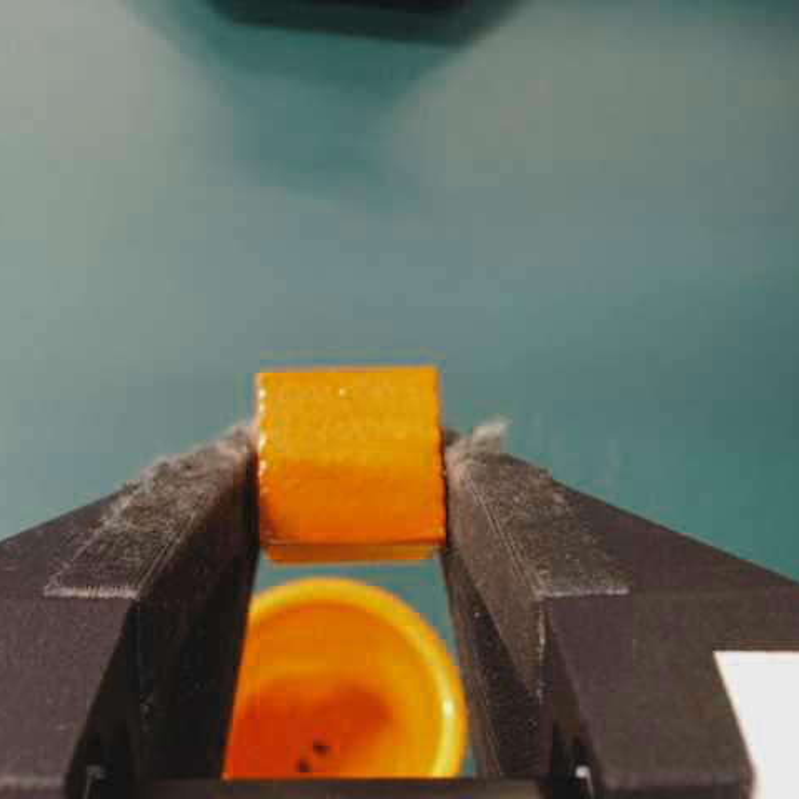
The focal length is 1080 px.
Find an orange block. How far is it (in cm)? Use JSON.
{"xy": [347, 458], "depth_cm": 15.1}
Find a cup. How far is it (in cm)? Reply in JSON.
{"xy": [342, 683], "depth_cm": 28.4}
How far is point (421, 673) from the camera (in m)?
0.248
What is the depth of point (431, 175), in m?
0.394
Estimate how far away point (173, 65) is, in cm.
40.7
